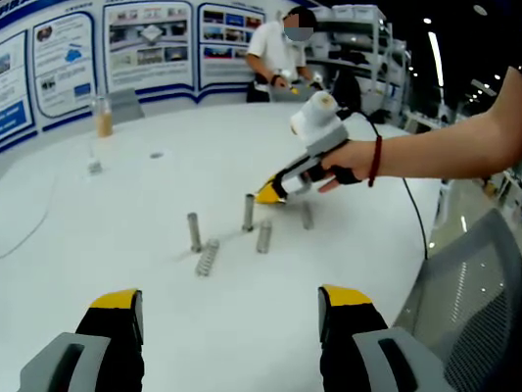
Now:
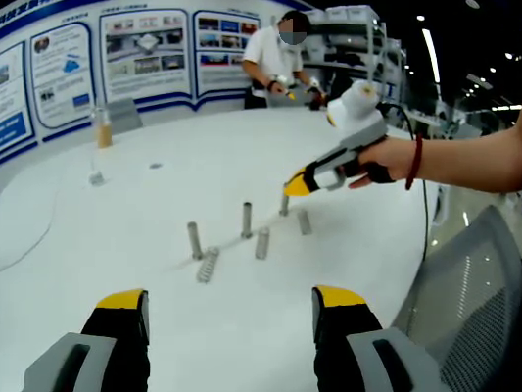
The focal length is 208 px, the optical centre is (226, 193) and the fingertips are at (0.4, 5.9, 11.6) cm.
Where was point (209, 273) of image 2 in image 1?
[208, 267]
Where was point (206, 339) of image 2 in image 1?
[205, 335]
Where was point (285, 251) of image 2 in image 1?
[287, 245]
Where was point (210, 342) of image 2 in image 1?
[209, 338]
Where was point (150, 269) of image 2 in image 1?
[147, 262]
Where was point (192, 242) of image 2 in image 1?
[192, 234]
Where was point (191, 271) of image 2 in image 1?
[190, 264]
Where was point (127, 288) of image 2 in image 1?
[122, 287]
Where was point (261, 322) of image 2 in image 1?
[262, 319]
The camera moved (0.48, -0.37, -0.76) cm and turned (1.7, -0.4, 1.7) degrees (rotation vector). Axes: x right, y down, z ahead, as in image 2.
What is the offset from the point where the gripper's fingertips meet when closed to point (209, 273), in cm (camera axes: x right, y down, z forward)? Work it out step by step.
In image 1: (208, 267)
Lens distortion: small
With the camera's turn undone = (208, 267) rotated by (-1.7, 0.4, -1.7) degrees = (212, 274)
Parallax in x = 212 - 209 = 3 px, too small to triangulate
Estimated depth ≈ 25.0 cm
Right of the camera ≈ -2.2 cm
Down from the camera ≈ 10.2 cm
Offset = (right, down, depth) - fingertips = (-2.2, 10.2, 25.0) - (0.4, 5.9, 11.6) = (-2.6, 4.3, 13.4) cm
Between the fingers? no
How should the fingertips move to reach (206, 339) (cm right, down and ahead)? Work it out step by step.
In image 1: (205, 335)
Lens distortion: too large to triangulate
Estimated depth ≈ 17.5 cm
Right of the camera ≈ -2.1 cm
Down from the camera ≈ 15.0 cm
Offset = (right, down, depth) - fingertips = (-2.1, 15.0, 17.5) - (0.4, 5.9, 11.6) = (-2.5, 9.1, 5.9) cm
Between the fingers? no
